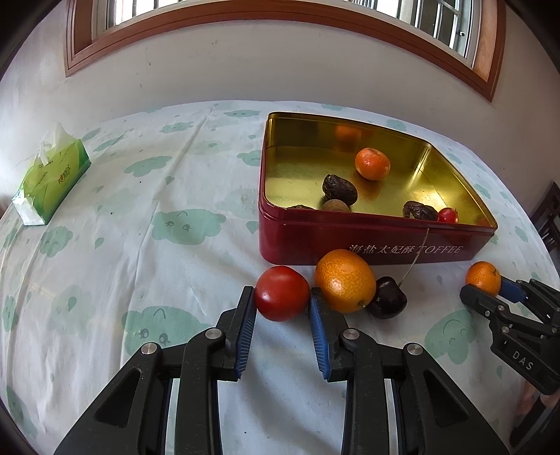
Operator: What's the camera depth reading for the red tomato at 280,293?
Robot: The distance from the camera to the red tomato at 280,293 is 0.11 m.
Operator: What's the camera depth reading for the cherry tomato at 447,215?
Robot: The distance from the camera to the cherry tomato at 447,215 is 0.17 m.
Operator: What's the camera depth reading for the dark cherry at 387,298?
Robot: The distance from the camera to the dark cherry at 387,298 is 0.12 m.
Operator: What's the camera depth reading for the bench at 139,245?
Robot: The distance from the camera to the bench at 139,245 is 0.15 m.
Operator: What's the camera depth reading for the small mandarin at 372,163?
Robot: The distance from the camera to the small mandarin at 372,163 is 0.21 m.
Operator: What's the camera depth reading for the spot at pixel 368,305?
Robot: The distance from the camera to the spot at pixel 368,305 is 0.13 m.
Operator: When you look at this photo, can you tell me which of the two, the spot at pixel 196,208 or the larger orange citrus at 345,280, is positioned farther away from the camera that took it?
Robot: Of the spot at pixel 196,208 and the larger orange citrus at 345,280, the camera is farther from the spot at pixel 196,208.
Operator: How far is the spot at pixel 128,158 from me, looking through this camera?
Robot: The range from the camera to the spot at pixel 128,158 is 0.24 m.
